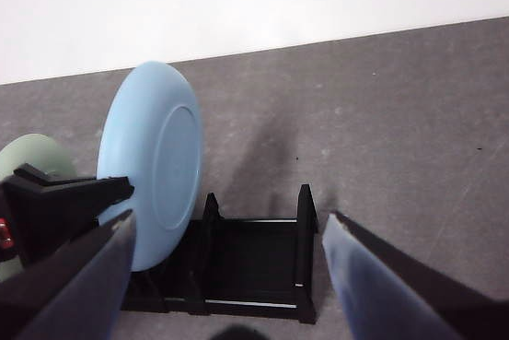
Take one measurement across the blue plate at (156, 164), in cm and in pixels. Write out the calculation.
Real size ~ 19.5 cm
Edge pixels: (136, 271), (161, 63)
Size in the image = sqrt((161 - 136)**2 + (271 - 63)**2) = 209 px
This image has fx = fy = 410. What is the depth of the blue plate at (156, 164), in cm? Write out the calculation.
Distance = focal length * real size / size in the image = 410 * 19.5 / 209 = 38.3 cm
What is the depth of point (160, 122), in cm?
37.1
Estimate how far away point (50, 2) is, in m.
0.834
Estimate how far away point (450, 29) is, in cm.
70.2
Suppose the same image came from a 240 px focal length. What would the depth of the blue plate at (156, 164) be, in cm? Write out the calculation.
Distance = focal length * real size / size in the image = 240 * 19.5 / 209 = 22.4 cm
